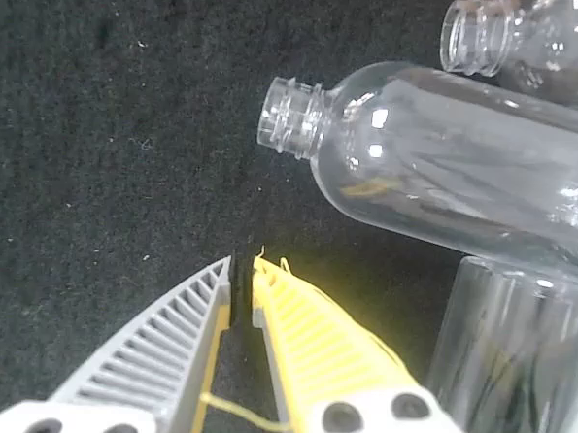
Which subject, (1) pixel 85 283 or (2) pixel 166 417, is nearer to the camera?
(2) pixel 166 417

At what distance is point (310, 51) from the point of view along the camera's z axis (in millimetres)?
146

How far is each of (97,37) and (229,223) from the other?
0.08 meters

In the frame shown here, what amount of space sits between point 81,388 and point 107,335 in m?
0.06

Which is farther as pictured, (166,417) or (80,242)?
(80,242)

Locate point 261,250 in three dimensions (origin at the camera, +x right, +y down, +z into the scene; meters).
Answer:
(-0.009, 0.011, 0.140)

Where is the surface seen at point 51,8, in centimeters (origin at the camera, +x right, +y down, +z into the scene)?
(-8.2, -7.2, 14.9)

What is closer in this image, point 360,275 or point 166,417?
point 166,417

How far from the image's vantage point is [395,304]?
0.14 metres

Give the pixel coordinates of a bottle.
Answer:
(449,163)

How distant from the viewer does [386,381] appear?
0.09m

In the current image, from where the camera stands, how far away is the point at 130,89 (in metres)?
0.15

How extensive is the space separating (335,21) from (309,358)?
109mm

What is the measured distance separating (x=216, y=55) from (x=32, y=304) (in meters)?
0.10

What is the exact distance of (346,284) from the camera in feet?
0.46

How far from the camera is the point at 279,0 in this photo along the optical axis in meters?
0.15

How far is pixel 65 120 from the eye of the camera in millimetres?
146

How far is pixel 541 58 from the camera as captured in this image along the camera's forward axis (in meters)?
0.12
